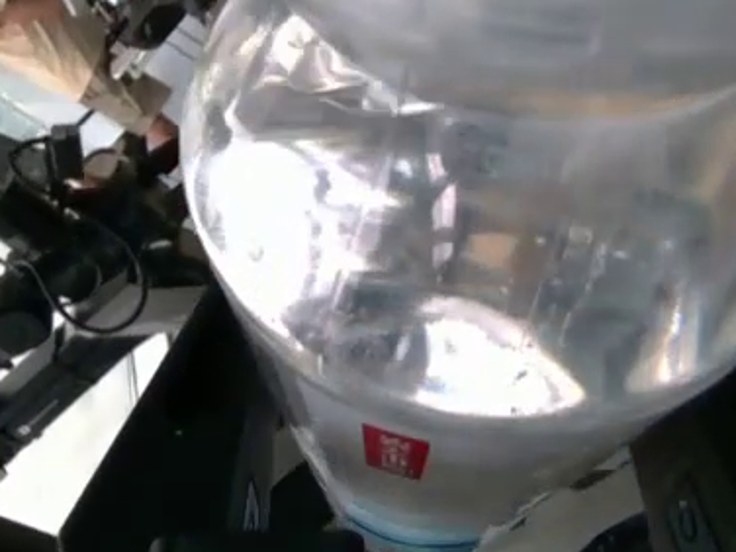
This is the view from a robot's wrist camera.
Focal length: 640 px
Point column 40, row 188 and point column 151, row 2: which of them is farther from the lens? Answer in JSON.
=> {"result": "point column 151, row 2"}
Point column 92, row 186 and point column 75, row 42: which of them is farther from the lens? Answer in JSON.
=> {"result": "point column 75, row 42"}
What's the 3D distance point column 40, row 188 to point column 92, row 186? I need it in m. Answer in JSON.
=> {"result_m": 0.048}
How far do you reckon point column 75, row 42 is from point column 151, row 2? I need it in m. Answer in JSON.
=> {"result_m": 0.408}
